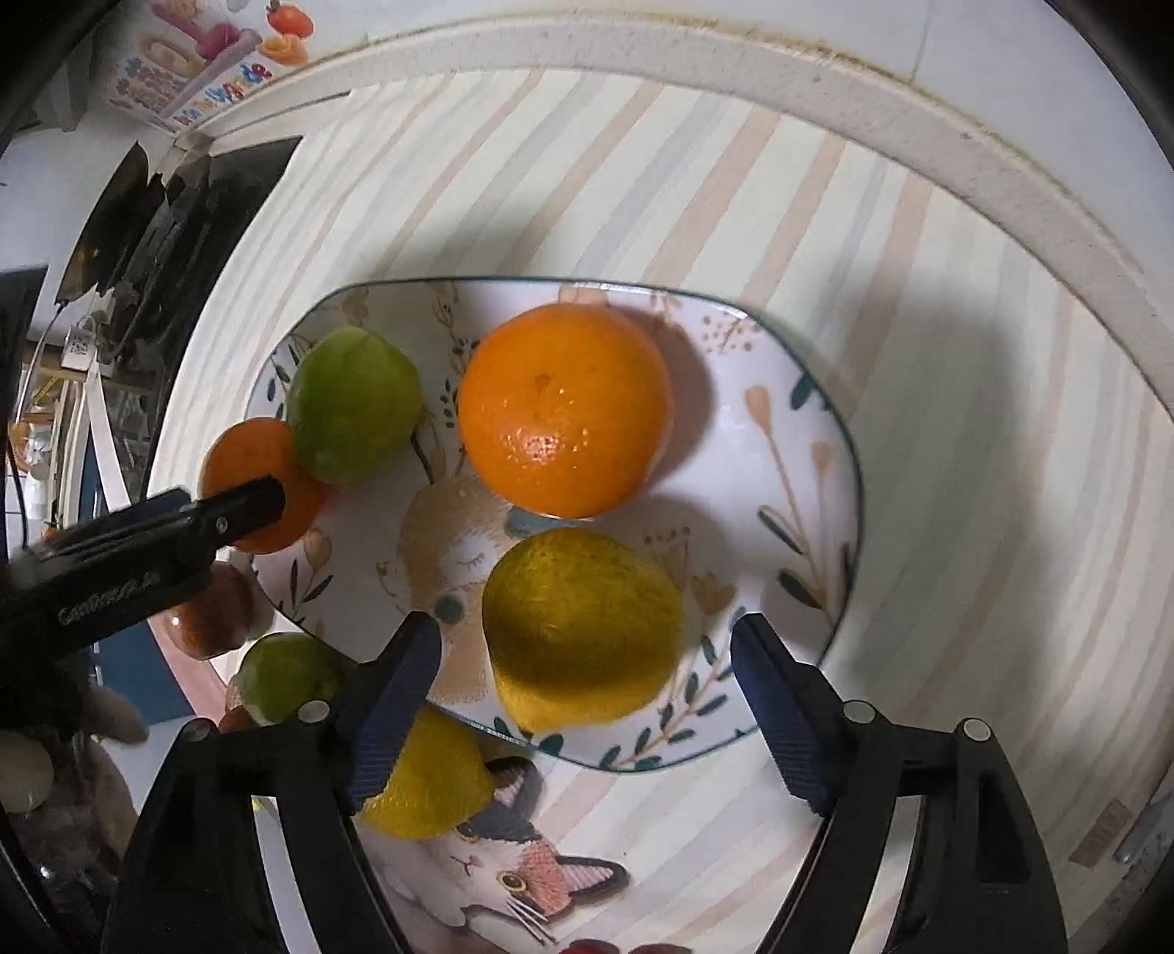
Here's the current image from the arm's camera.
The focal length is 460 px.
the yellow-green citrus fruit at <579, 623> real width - 5cm
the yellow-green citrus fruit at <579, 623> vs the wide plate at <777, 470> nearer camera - The yellow-green citrus fruit
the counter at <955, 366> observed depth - 13cm
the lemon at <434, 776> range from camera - 13cm
